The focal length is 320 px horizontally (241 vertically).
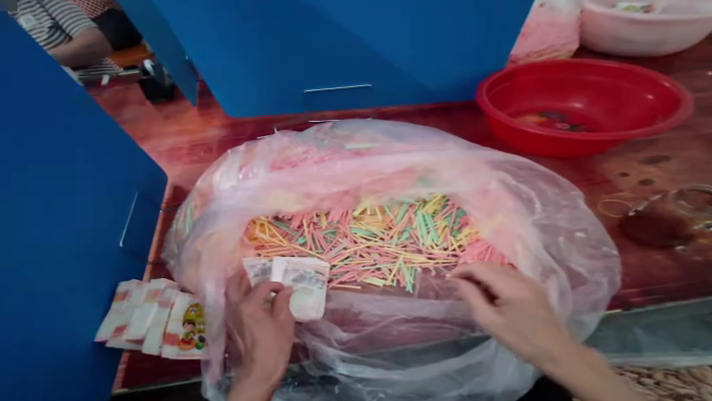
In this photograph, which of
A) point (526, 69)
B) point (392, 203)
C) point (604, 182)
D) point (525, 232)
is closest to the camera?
point (525, 232)

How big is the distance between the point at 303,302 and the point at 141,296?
215 millimetres

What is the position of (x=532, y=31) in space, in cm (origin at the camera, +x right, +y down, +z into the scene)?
(34.5, -43.9, 73.8)

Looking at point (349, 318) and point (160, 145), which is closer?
point (349, 318)

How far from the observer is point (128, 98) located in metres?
0.930

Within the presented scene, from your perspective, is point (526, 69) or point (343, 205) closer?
point (343, 205)

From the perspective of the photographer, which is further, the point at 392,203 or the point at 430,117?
the point at 430,117

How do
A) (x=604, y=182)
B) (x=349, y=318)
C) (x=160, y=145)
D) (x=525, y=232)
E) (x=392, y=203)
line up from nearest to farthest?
(x=349, y=318) → (x=525, y=232) → (x=392, y=203) → (x=604, y=182) → (x=160, y=145)

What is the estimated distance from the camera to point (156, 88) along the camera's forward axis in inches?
34.42

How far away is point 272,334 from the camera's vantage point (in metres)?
0.301

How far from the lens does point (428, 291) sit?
0.413m

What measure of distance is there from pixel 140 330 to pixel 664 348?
1470 millimetres

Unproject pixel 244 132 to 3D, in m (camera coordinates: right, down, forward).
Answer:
(-0.265, -0.210, 0.761)

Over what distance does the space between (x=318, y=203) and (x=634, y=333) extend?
1.228 m

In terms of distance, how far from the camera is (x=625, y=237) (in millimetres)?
492

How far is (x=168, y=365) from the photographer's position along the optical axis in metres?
0.367

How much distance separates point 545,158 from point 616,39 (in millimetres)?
487

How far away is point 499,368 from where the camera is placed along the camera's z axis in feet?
0.980

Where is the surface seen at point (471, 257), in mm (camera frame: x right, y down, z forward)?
(160, 107, 450)

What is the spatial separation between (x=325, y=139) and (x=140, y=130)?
0.558 m

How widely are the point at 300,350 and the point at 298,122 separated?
64.1cm

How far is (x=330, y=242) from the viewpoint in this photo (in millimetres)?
492

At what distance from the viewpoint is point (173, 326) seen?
34.7 cm
